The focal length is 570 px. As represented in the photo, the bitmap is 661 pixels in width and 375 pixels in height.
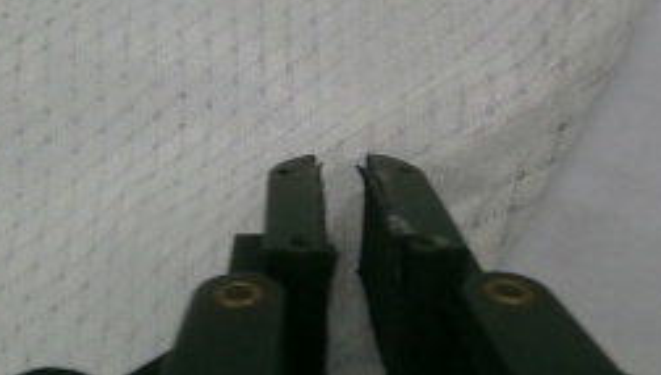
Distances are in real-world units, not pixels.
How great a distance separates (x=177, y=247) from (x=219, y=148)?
2.4 cm

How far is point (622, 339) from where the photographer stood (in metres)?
0.102

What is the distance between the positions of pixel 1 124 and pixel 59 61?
0.85 inches

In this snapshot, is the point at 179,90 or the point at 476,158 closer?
the point at 476,158

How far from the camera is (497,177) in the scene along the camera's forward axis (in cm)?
10.3

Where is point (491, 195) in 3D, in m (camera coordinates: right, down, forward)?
(0.028, 0.001, 0.102)

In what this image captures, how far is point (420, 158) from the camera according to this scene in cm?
10.7

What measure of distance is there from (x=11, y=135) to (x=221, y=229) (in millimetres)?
67

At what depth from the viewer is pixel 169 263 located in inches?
4.40

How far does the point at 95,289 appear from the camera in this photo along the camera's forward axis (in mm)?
112

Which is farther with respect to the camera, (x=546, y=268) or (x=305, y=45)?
(x=305, y=45)

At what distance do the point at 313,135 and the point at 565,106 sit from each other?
0.161 feet

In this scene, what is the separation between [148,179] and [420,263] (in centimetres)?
7.0

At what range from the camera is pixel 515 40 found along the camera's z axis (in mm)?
131

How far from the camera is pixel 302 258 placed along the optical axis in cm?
7.5

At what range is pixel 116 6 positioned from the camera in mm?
145

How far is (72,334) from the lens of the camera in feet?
0.358

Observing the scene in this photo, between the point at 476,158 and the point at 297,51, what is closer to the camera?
the point at 476,158

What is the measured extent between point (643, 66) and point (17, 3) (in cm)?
15.3

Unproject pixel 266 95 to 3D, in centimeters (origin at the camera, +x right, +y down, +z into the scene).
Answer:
(-1.4, -2.0, 12.5)

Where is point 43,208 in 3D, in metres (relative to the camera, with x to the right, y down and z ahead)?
(-0.069, 0.005, 0.134)
